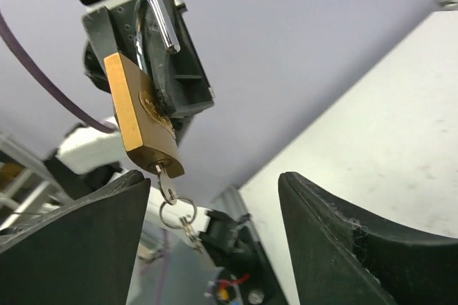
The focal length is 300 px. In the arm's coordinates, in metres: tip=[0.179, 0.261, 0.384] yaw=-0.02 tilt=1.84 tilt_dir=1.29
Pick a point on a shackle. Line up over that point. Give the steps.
Shackle: pixel (163, 20)
Spot straight below the gripper: (212, 176)
Offset right in the picture ≈ 0.016 m, ignoring height (the point only appears left of the landing spot because of the viewpoint)
Offset up in the picture ≈ 0.097 m
Picture right, in the arm's axes = (cos(yaw), sin(yaw)) = (cos(-0.02), sin(-0.02)) = (1.000, -0.020)
Picture up, in the arm's axes = (-sin(yaw), cos(yaw)) = (0.020, 1.000)
Move = offset right * picture right + offset up * picture up = 0.016 * (1.000, -0.020) + 0.097 * (0.020, 1.000) = (0.018, 0.097) m
Goal = tip + move = (0.179, 0.261) + (0.018, 0.097) = (0.197, 0.358) m
Distance to move = sqrt(0.018^2 + 0.097^2) = 0.099 m
Lined up to begin with (within 0.02 m)? 0.099 >= 0.02, so no
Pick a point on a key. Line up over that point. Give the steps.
Key: pixel (165, 182)
Spot straight below the gripper: (212, 176)
Offset right in the picture ≈ -0.025 m
Offset up in the picture ≈ 0.008 m, ignoring height (the point only appears below the landing spot because of the viewpoint)
Picture right, in the arm's axes = (cos(yaw), sin(yaw)) = (cos(-0.02), sin(-0.02)) = (1.000, -0.020)
Picture up, in the arm's axes = (-sin(yaw), cos(yaw)) = (0.020, 1.000)
Move = offset right * picture right + offset up * picture up = -0.025 * (1.000, -0.020) + 0.008 * (0.020, 1.000) = (-0.025, 0.009) m
Goal = tip + move = (0.179, 0.261) + (-0.025, 0.009) = (0.154, 0.270) m
Distance to move = sqrt((-0.025)^2 + 0.009^2) = 0.027 m
Lined up to begin with (within 0.02 m)? 0.027 >= 0.02, so no
